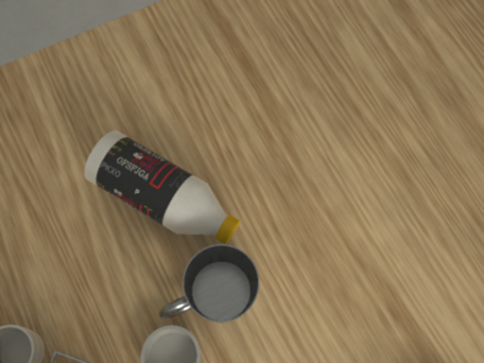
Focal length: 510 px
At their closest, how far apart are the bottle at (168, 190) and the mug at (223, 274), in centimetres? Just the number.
1

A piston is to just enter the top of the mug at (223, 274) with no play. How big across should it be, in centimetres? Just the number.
7

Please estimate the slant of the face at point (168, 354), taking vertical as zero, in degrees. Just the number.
90

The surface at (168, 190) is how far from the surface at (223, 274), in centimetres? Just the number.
11

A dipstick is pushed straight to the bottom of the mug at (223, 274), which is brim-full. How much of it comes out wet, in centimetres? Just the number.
7

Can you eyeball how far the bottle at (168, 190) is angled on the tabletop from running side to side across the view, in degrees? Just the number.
31

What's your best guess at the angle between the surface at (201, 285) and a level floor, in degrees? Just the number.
0

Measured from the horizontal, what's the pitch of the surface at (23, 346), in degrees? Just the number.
0

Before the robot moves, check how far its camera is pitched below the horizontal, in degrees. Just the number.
71

